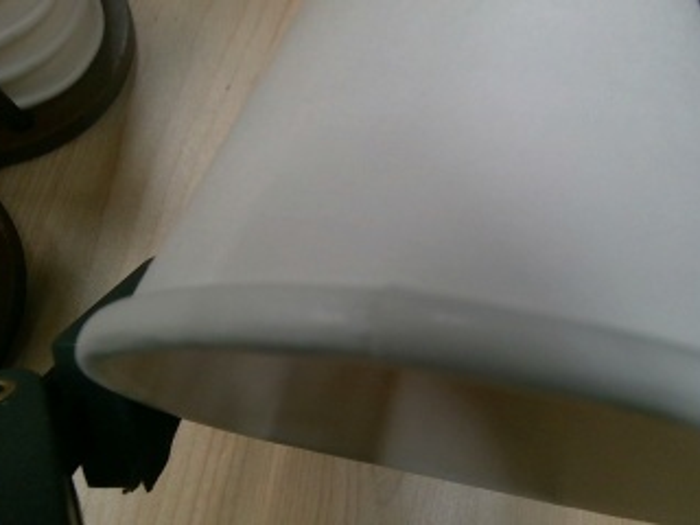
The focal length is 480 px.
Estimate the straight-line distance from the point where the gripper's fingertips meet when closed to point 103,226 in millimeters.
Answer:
116

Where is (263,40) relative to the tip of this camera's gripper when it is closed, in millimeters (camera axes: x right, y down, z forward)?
(-49, -96, 89)

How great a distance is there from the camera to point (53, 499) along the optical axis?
0.151 feet

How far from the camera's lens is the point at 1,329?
0.15 m

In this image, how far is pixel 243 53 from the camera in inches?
7.75

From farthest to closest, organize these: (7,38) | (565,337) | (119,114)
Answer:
(119,114), (7,38), (565,337)

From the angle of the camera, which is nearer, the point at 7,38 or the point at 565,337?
the point at 565,337

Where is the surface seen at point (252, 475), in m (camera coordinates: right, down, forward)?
(-0.033, 0.072, 0.160)

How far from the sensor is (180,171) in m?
0.18

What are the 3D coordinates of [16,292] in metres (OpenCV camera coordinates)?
(-0.107, 0.009, 0.154)

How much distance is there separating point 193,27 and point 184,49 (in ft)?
0.04

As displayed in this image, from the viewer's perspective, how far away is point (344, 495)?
0.538 feet

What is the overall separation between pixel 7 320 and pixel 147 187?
62mm

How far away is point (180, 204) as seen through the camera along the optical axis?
0.581ft

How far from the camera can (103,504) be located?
0.491ft

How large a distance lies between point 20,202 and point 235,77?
9.1cm

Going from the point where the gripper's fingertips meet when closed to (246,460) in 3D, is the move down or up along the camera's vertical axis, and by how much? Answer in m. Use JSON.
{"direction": "down", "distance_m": 0.065}

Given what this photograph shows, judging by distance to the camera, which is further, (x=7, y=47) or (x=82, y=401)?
(x=7, y=47)

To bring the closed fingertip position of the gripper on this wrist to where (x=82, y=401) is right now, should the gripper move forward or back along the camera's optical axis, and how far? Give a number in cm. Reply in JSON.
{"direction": "back", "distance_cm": 5.2}

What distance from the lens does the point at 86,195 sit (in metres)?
0.17

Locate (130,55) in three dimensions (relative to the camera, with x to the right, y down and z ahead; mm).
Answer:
(-84, -79, 183)

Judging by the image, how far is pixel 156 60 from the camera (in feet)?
0.62

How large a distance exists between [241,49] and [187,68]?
0.079 ft

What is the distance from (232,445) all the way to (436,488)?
0.07 meters

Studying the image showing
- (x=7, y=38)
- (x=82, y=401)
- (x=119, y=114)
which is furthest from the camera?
(x=119, y=114)

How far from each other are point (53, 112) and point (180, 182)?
4.6 cm

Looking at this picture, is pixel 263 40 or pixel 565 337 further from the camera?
pixel 263 40
